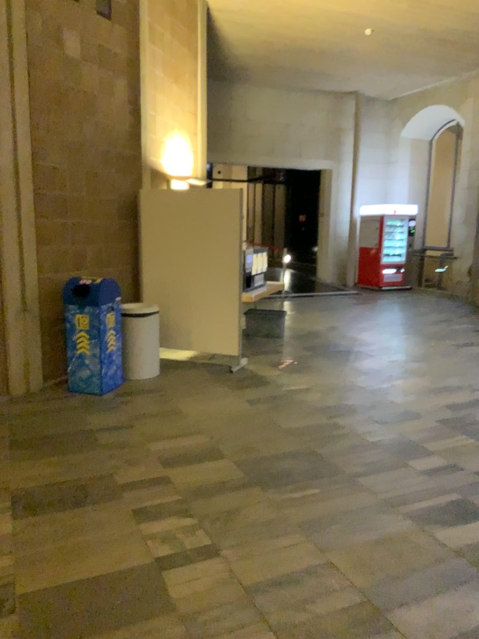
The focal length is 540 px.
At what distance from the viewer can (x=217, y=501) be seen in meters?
3.04

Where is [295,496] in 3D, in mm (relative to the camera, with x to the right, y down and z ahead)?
(321, 1021, 3119)

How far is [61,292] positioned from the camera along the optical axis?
16.4 feet

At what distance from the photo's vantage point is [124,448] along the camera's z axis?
3737 mm

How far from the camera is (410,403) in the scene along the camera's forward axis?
183 inches

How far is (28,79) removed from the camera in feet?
14.9

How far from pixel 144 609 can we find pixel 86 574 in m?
0.36

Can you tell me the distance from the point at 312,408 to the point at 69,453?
6.59 feet

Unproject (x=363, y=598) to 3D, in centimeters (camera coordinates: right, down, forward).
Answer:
(51, 117, 226)

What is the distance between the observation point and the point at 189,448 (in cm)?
375

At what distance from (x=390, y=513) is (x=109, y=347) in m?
2.91

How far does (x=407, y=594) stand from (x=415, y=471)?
1.26m

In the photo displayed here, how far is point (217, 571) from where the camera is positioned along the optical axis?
2.44 meters

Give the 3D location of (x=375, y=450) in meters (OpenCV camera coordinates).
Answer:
(0.95, 0.92, 3.76)

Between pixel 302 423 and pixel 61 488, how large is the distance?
1.90 meters

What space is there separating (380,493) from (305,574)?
36.0 inches

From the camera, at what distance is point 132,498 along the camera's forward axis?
305 cm

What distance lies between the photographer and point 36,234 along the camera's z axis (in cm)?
481
